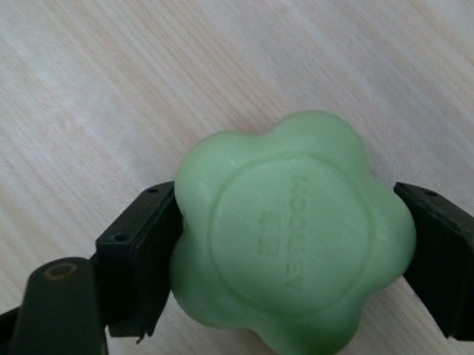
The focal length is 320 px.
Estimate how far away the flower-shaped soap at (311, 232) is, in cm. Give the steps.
Physical size ≈ 5.4 cm
Opposite edges: (184, 232), (414, 232)
Size in pixels = 414 − 184 = 230 px
Depth = focal length × physical size ÷ size in pixels = 320 × 5.4 ÷ 230 = 7.5 cm
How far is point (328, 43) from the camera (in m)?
0.113
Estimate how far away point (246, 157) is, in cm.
7.4
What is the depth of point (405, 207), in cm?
7.8
